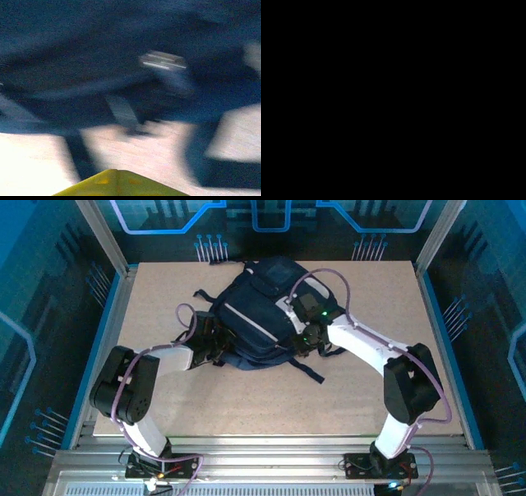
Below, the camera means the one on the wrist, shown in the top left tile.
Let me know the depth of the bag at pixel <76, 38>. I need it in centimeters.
15.8
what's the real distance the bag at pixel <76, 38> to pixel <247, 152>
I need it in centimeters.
17.1
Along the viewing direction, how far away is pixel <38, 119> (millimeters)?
166
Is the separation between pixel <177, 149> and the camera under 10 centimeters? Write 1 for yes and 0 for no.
0
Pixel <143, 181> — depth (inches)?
3.1
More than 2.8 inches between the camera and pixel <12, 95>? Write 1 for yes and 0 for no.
1
